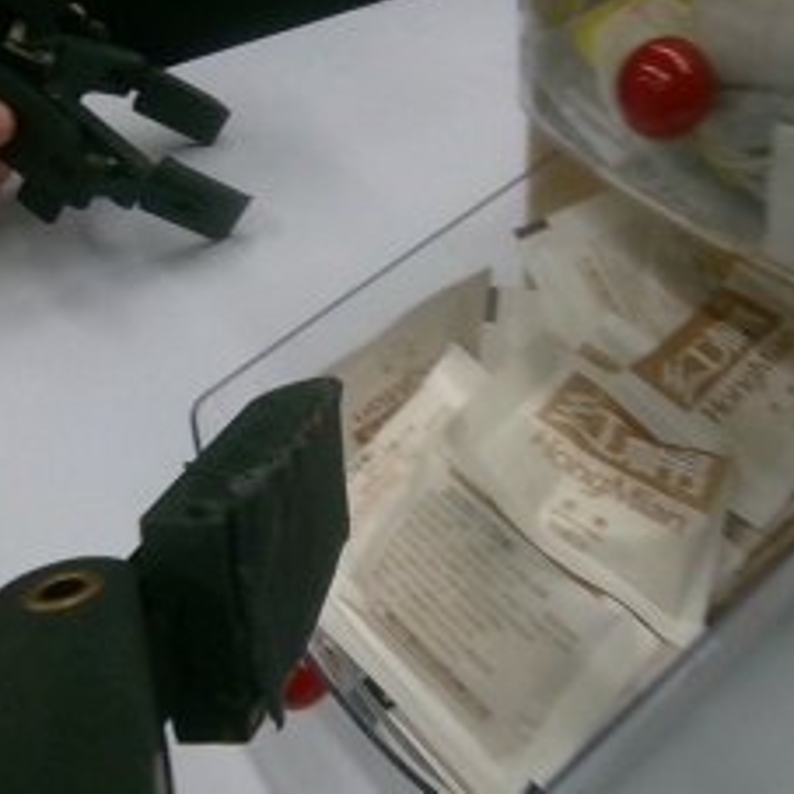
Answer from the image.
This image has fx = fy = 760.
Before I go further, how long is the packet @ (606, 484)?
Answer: 0.064 meters
